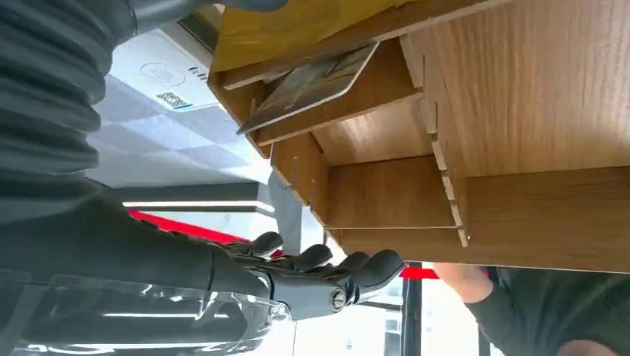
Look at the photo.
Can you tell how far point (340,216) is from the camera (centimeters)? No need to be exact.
It's 24 centimeters away.
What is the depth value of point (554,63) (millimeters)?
153 millimeters or so.
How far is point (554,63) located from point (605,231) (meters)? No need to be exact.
Just about 0.11 meters.
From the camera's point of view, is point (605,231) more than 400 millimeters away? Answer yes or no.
No
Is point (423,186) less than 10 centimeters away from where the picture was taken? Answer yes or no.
No
